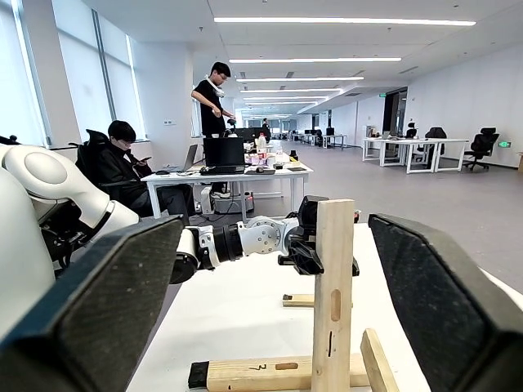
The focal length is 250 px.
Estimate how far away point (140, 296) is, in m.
0.07
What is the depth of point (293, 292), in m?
0.53
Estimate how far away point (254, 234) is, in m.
0.40
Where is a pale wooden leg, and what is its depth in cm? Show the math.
Location: (335, 229)
Edges: (314, 295), (350, 296)
Span in pixels = sqrt((350 - 314)^2 + (296 - 295)^2) = 36 px
Physical span ≈ 3.6 cm
Depth = focal length * physical span / span in pixels = 250 * 3.6 / 36 = 25.0 cm
